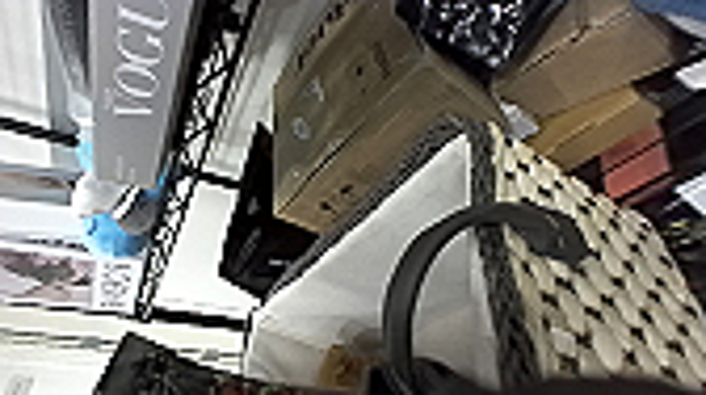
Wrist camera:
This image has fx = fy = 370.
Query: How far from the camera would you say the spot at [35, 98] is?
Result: approx. 67.9 cm
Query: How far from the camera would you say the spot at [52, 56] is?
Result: approx. 61.6 cm
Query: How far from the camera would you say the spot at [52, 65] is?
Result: approx. 62.8 cm
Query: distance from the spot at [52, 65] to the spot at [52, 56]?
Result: approx. 1.8 cm
